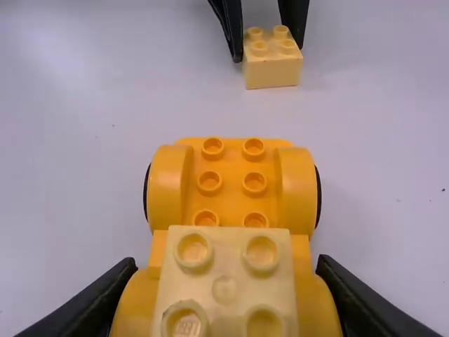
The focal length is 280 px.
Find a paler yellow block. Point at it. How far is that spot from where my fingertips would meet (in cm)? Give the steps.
Where the fingertips would meet: pixel (227, 272), depth: about 9.5 cm
Paler yellow block: pixel (271, 53), depth: about 15.6 cm
Forward = object depth - fingertip depth = 15.6 - 9.5 = 6.1 cm
Right of the fingertips: about 2.6 cm
Down from the fingertips: about -10.2 cm
Distance = sqrt(forward^2 + right^2 + down^2) = sqrt(6.1^2 + 2.6^2 + (-10.2)^2) = 12.2 cm
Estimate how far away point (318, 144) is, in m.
0.142
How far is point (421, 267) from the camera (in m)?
0.106
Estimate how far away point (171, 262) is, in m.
0.068
